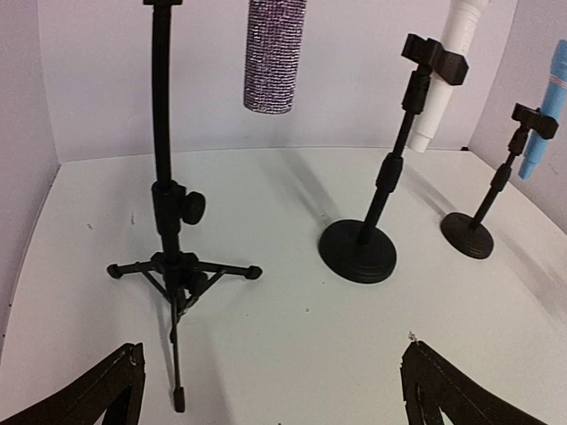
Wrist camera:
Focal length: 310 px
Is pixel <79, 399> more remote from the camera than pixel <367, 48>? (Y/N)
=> N.
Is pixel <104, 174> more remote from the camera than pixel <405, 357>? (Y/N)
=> Y.
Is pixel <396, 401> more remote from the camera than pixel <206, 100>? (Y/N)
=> N.
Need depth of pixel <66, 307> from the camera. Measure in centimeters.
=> Around 26.3 cm.
